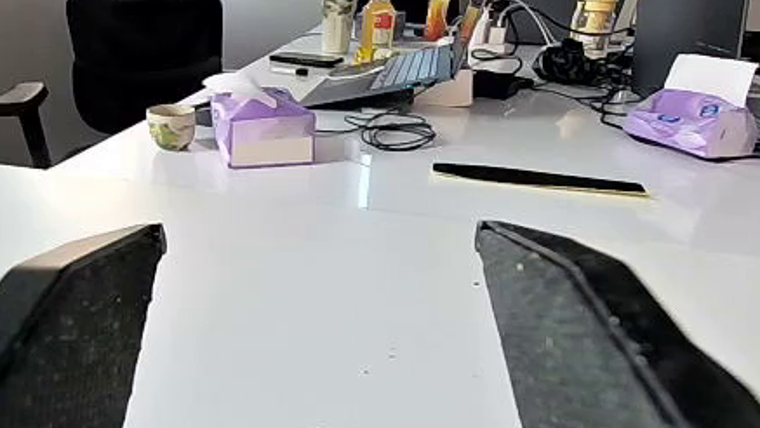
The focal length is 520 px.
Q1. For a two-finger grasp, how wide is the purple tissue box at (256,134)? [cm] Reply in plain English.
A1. That'd be about 6.6 cm.

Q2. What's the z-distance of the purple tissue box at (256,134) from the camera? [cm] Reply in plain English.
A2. The purple tissue box at (256,134) sits about 55.1 cm away.

